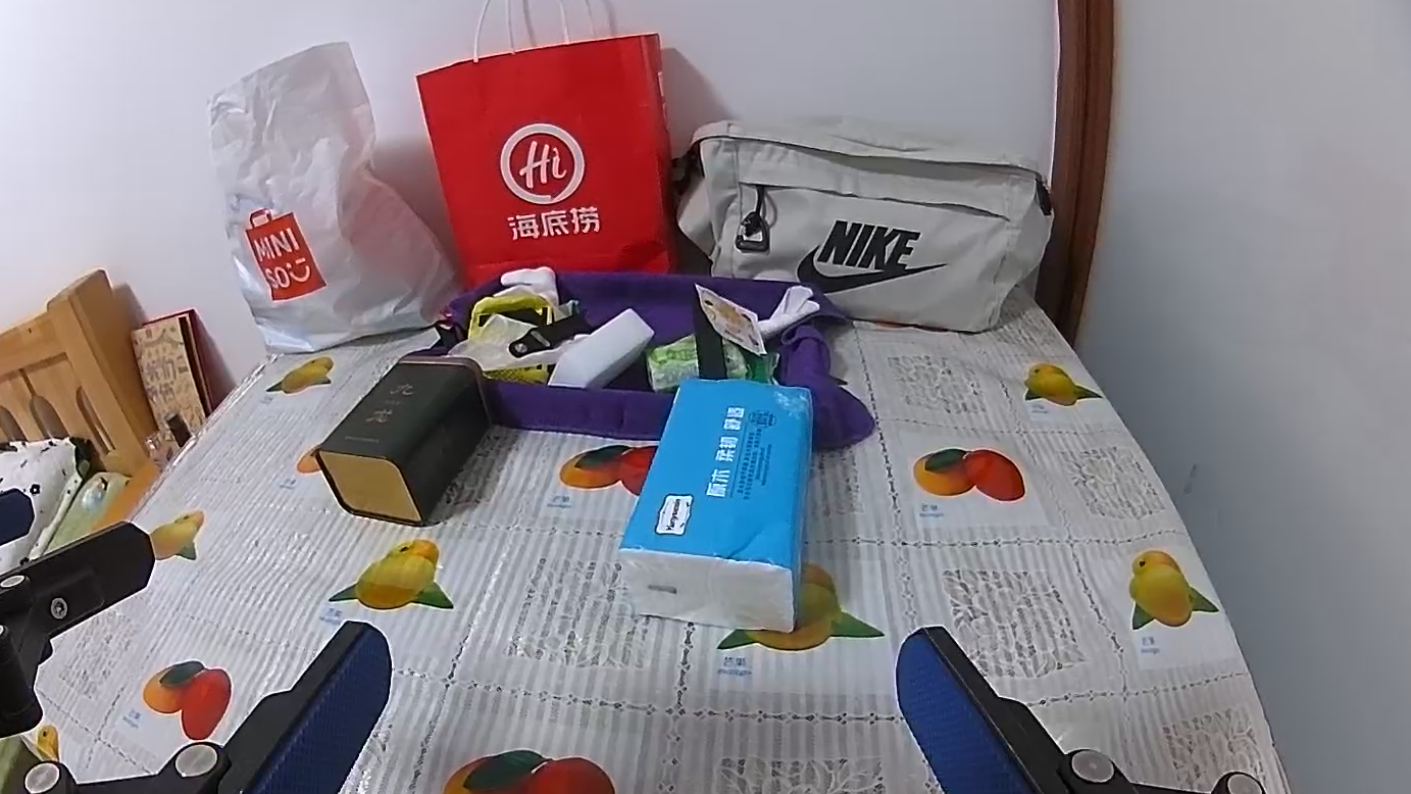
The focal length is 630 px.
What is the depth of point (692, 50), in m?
0.583
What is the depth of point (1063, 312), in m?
0.675
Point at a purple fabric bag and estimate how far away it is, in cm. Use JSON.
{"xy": [628, 409], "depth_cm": 45.2}
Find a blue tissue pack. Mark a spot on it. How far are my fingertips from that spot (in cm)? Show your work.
Where the fingertips would meet: at (649, 626), depth ≈ 12.9 cm
Blue tissue pack: at (713, 534), depth ≈ 30.7 cm
Forward = object depth - fingertip depth = 30.7 - 12.9 = 17.8 cm
Right of the fingertips ≈ 3.3 cm
Down from the fingertips ≈ 0.4 cm
Straight-line distance = √(forward² + right² + down²) = √(17.8² + 3.3² + 0.4²) = 18.1 cm
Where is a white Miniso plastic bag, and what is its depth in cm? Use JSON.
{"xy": [334, 257], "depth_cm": 55.1}
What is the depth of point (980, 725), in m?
0.077
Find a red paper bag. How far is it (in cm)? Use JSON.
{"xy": [549, 142], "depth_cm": 55.2}
